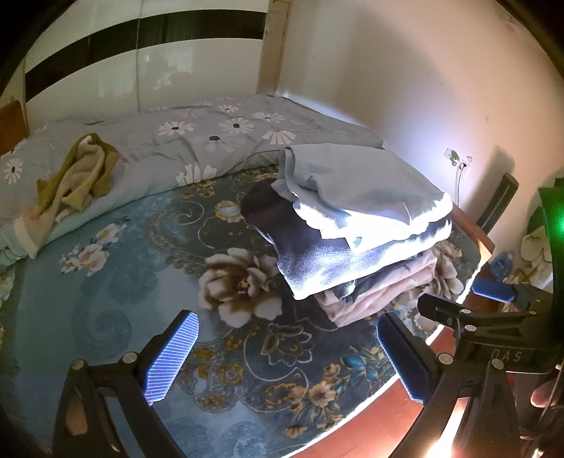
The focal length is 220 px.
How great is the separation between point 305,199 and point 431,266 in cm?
35.5

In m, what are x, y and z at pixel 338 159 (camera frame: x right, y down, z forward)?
(0.070, -0.105, 0.256)

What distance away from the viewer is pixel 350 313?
306mm

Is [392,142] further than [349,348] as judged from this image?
Yes

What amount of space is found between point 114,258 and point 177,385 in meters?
0.300

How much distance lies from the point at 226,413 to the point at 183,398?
63 millimetres

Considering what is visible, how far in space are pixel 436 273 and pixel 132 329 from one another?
63.3 centimetres

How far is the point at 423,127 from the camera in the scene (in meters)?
1.349

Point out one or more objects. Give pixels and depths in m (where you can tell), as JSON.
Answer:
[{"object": "daisy-print duvet", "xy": [218, 140], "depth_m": 0.610}, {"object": "crumpled yellow-beige garment", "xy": [77, 176]}, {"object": "socket", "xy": [454, 159], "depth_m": 1.214}]

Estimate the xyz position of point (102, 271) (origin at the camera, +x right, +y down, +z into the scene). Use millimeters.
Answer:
(-380, 62, 332)

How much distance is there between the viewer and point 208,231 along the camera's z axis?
42.9cm

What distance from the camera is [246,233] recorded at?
434 millimetres

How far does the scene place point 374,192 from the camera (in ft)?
0.725

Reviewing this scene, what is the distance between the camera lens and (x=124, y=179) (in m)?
0.464

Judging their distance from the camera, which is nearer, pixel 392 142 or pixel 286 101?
pixel 286 101

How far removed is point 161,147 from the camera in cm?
59.5

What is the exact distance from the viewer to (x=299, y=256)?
0.215m

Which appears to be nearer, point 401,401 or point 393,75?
point 401,401
